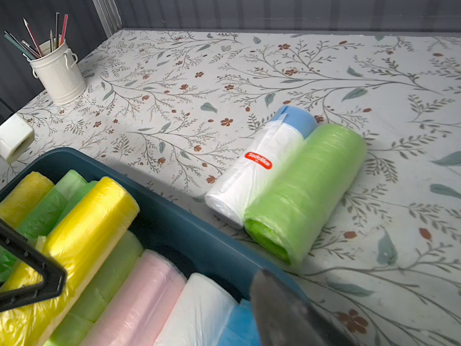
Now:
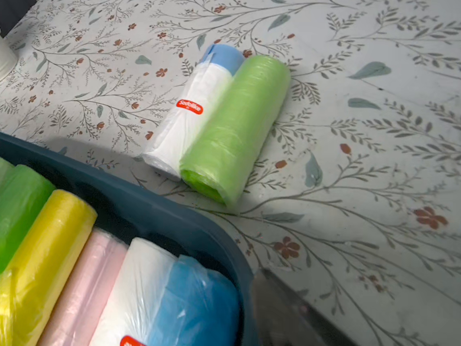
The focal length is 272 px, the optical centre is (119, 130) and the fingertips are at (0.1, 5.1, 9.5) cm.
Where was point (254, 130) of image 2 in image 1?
[326, 195]
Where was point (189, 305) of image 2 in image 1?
out of view
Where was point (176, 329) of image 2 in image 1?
out of view
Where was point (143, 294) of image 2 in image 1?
[202, 327]
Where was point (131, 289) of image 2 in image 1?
[190, 320]
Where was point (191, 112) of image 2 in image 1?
[259, 165]
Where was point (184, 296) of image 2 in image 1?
[246, 338]
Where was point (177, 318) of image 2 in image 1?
out of view
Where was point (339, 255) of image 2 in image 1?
[414, 343]
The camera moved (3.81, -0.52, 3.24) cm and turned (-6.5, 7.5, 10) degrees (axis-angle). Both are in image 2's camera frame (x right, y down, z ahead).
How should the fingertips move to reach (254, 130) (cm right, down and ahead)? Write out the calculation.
In image 1: (326, 195)
Lens distortion: small
With the camera's turn undone = (326, 195) rotated by (6.5, -7.5, -10) degrees = (277, 129)
Shift in x = 277 − 254 = 23 px
Pixels from centre = 277 − 119 = 158 px
Depth = (focal length × move right − pixels from centre × move ahead) ÷ shift = (272 × 3.81 − 158 × 3.24) ÷ 23 = (1036.32 − 511.92) ÷ 23 = 524.4 ÷ 23 = 22.8 cm
Right of the camera = (x − centre x) × depth ÷ focal length = (254 − 119) × 22.8 ÷ 272 = 11.3 cm
Down from the camera = (y − centre y) × depth ÷ focal length = (130 − 130) × 22.8 ÷ 272 = 0.0 cm
From the fingertips = (right, down, depth) − fingertips = (11.3, 0.0, 22.8) − (0.1, 5.1, 9.5) = (11.2, -5.1, 13.3) cm
Is that point where the fingertips would close? no
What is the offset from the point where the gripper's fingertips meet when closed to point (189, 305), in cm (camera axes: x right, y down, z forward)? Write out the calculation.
In image 1: out of view, so can't triangulate
Depth ≈ 16.7 cm
Right of the camera ≈ 4.3 cm
Down from the camera ≈ 10.0 cm
From the fingertips = (right, down, depth) − fingertips = (4.3, 10.0, 16.7) − (0.1, 5.1, 9.5) = (4.2, 4.9, 7.2) cm
Is that point where the fingertips would close? no
